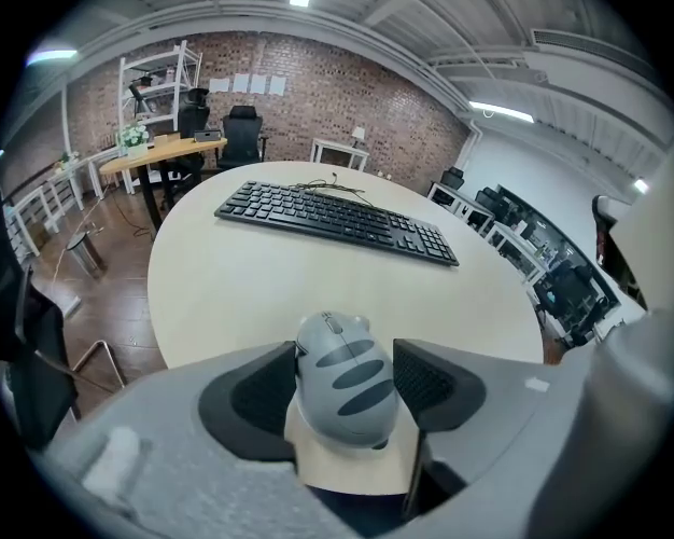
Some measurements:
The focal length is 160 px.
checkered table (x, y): Not in view.
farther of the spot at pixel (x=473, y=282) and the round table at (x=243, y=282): The spot at pixel (x=473, y=282).
